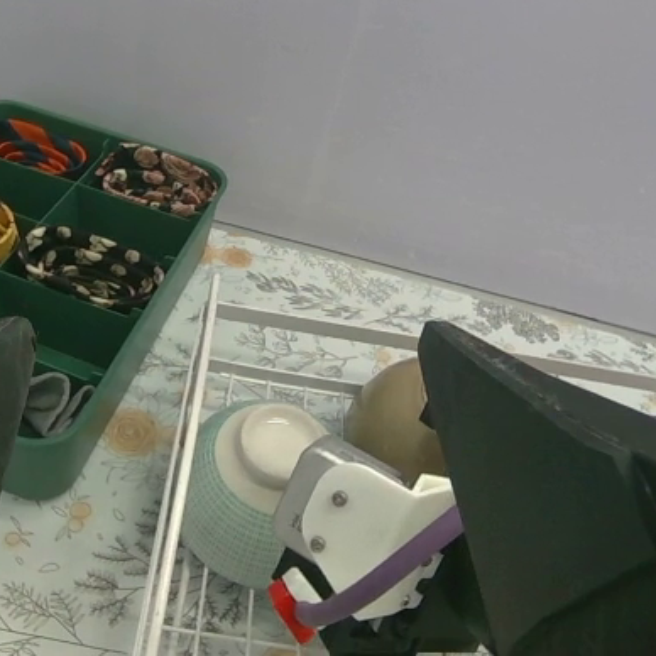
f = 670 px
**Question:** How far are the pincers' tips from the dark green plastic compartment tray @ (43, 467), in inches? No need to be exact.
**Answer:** About 11 inches straight-line.

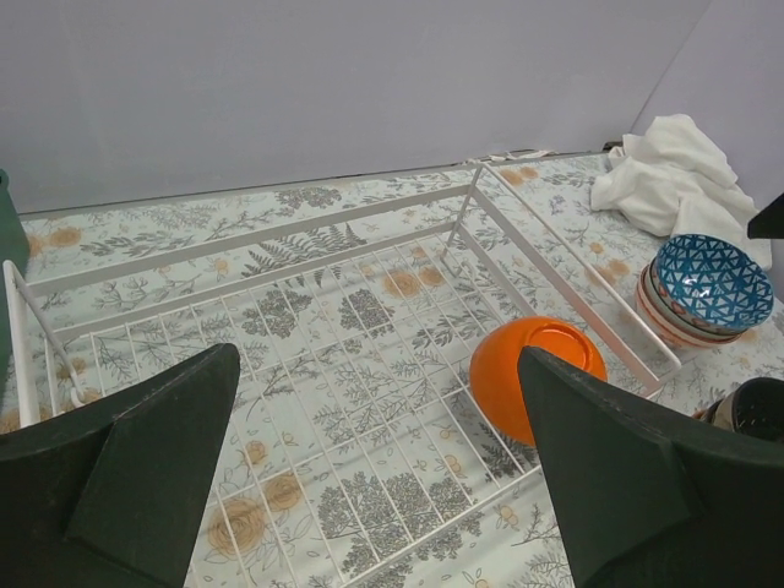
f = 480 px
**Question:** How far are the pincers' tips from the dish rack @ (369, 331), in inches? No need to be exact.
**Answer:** About 13 inches straight-line.

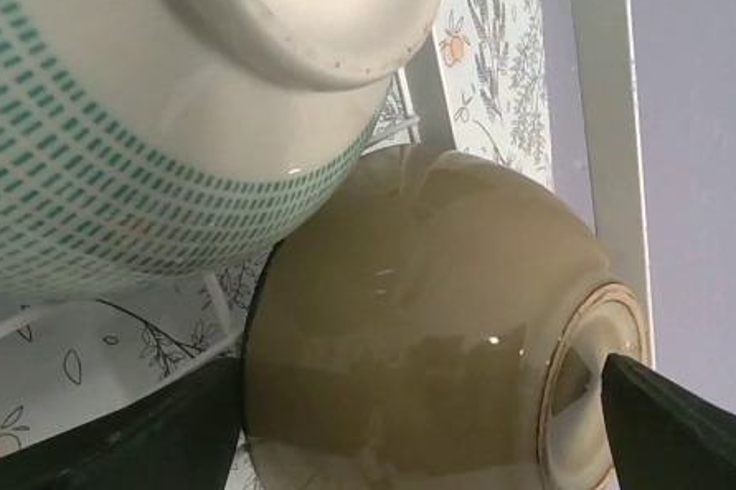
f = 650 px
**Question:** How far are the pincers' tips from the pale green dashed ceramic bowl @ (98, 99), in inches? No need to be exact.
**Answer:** About 4 inches straight-line.

